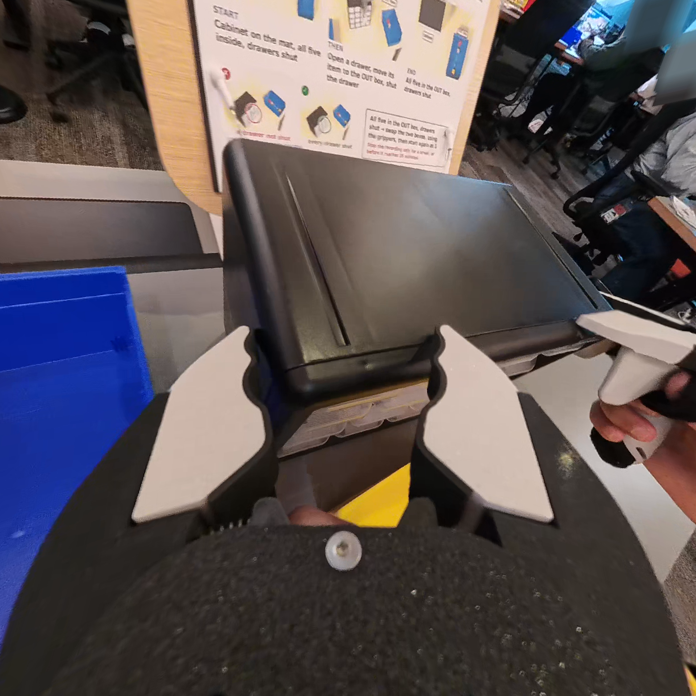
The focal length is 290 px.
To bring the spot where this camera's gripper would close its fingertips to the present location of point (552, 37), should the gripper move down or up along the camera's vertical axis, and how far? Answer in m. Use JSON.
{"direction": "up", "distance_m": 2.129}

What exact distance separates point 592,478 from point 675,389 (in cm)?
19.6

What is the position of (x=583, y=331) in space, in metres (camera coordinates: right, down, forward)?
(0.157, -0.011, 0.195)

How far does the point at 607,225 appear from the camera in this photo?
1.639 metres

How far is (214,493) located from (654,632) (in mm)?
77

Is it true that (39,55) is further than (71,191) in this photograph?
Yes

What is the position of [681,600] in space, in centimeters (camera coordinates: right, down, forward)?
(141.5, 107.1, 123.8)

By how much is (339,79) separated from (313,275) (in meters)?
0.238

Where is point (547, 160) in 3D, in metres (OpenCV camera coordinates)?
(2.279, -2.151, 3.341)

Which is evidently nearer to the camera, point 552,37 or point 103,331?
point 103,331

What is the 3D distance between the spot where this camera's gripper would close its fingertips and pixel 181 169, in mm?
210

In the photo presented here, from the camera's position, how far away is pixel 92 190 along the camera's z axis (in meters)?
0.362

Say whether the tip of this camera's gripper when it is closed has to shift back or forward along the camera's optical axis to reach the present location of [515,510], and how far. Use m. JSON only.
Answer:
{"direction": "back", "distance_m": 0.085}

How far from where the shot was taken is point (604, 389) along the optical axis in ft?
0.662

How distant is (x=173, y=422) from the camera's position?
77mm

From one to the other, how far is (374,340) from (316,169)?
110mm

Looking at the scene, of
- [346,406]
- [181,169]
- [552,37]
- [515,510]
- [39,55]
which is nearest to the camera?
[515,510]

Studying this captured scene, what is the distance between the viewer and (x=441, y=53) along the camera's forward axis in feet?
0.965

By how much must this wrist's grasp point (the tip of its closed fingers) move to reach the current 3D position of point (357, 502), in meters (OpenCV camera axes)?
(0.011, 0.167, 0.154)

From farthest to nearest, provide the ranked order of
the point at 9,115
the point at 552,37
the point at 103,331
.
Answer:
the point at 552,37 > the point at 9,115 > the point at 103,331

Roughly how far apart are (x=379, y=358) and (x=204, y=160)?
235 millimetres

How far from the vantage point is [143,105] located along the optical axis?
4.282ft

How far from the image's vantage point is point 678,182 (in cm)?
137.9

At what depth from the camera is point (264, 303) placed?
0.412 ft

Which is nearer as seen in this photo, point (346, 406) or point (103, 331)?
point (346, 406)

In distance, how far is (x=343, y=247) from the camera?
0.147 m

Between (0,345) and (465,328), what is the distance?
0.340 metres
